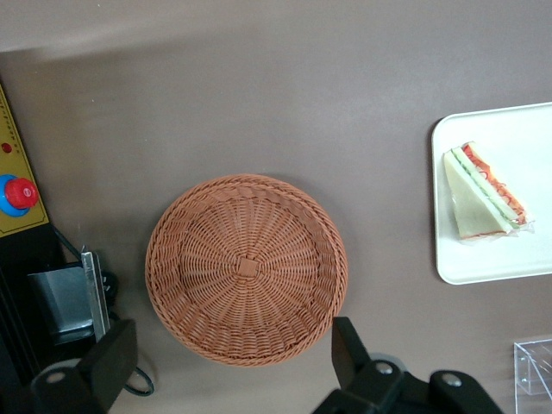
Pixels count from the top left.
Please report the distance between the lens and the cream tray seen at (484, 263). In cm, please.
Answer: About 53.3 cm from the camera.
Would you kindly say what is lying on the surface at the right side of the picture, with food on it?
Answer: A white rectangular tray
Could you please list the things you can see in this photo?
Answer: I can see a round wicker basket, a sandwich on a white tray, a red button on a yellow panel, a clear plastic object, a black cable and black gripper parts on a grey surface.
From this vantage point, how far off is the round reddish-brown wicker basket seen at (246, 268), in cm?
Answer: Maybe 52.7 cm.
Please compute the straight-line distance between point (52, 185) and the round reddish-brown wicker basket seen at (246, 268). In cm, please.
Answer: My estimate is 32.7 cm.
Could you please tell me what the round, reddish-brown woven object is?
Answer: It is a wicker basket.
Which has the larger distance to the camera, point (457, 353) or the sandwich seen at (480, 192)?
Answer: Point (457, 353) is deeper.
